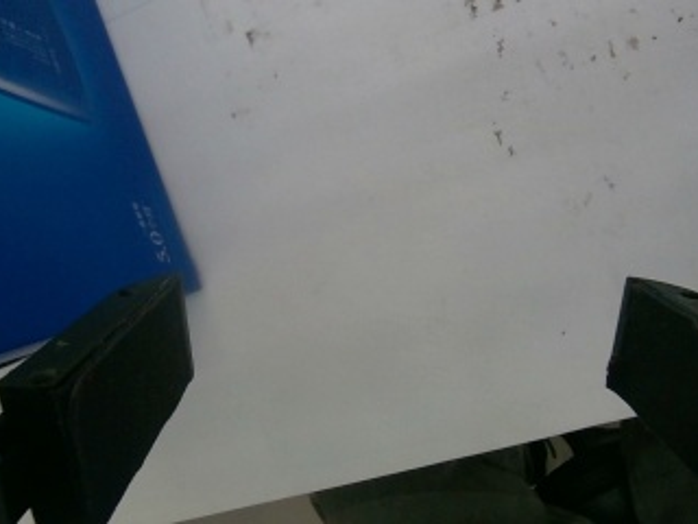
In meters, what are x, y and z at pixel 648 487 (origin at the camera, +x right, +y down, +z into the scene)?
(0.261, 0.197, 0.406)

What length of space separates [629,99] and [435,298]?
5.47 inches

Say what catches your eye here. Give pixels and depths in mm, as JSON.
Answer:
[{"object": "box wall", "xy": [9, 197], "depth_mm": 169}]

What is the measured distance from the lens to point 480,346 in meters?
0.26

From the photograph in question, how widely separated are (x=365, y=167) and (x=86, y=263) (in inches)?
5.61

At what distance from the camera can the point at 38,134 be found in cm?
19.1

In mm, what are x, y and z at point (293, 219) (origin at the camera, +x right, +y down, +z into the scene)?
(-31, -24, 266)

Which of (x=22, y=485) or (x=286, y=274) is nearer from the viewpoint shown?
(x=22, y=485)

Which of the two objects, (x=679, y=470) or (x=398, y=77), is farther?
(x=679, y=470)

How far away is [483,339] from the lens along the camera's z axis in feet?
0.84

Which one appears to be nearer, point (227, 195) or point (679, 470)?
point (227, 195)

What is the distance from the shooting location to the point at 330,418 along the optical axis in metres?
0.28

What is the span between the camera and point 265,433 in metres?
0.28

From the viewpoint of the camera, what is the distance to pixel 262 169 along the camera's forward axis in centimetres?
26.6

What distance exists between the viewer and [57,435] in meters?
0.06

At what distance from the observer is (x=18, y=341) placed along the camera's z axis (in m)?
0.16

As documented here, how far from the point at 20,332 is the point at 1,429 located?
11.6 centimetres

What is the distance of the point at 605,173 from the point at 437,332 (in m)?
0.12
